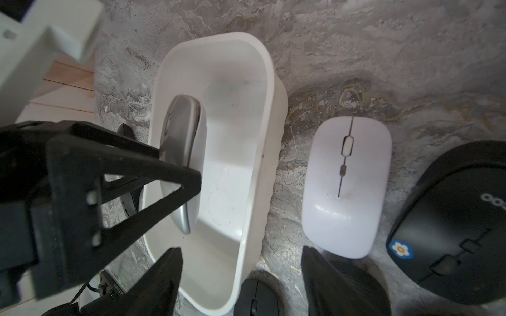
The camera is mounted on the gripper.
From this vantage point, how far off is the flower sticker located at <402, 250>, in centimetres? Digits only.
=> 12.6
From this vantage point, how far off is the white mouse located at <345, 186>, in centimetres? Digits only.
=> 13.8
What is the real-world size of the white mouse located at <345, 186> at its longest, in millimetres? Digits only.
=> 111
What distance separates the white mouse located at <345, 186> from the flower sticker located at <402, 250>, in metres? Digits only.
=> 0.053
